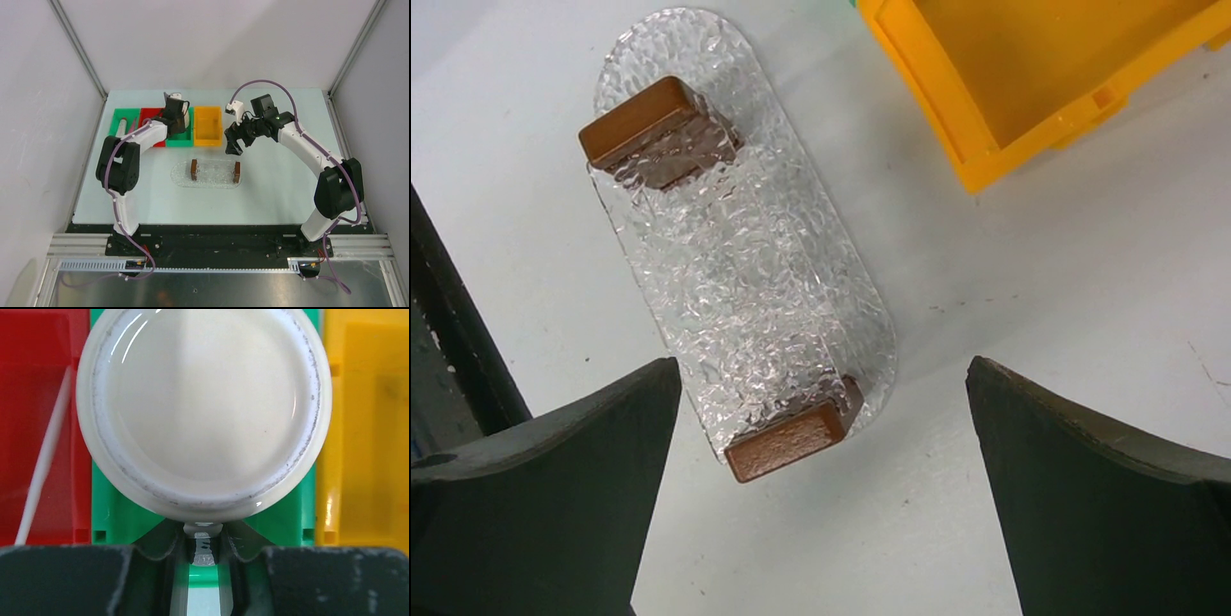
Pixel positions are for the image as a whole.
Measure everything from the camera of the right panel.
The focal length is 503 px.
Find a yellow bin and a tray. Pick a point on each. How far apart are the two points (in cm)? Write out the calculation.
Yellow bin: pixel (930, 103), depth ≈ 25.6 cm
Tray: pixel (747, 289), depth ≈ 31.9 cm
Difference in the image plane ≈ 13.9 cm
Depth difference = 31.9 - 25.6 = 6.3 cm
Distance = sqrt(difference in the image plane^2 + depth difference^2) = sqrt(13.9^2 + 6.3^2) = 15.3 cm
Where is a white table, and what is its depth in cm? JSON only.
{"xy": [1077, 283], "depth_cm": 28.1}
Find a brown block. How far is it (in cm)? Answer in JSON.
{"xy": [655, 129], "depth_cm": 24.2}
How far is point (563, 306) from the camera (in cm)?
35.0
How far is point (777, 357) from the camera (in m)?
0.32
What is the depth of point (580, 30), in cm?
33.8
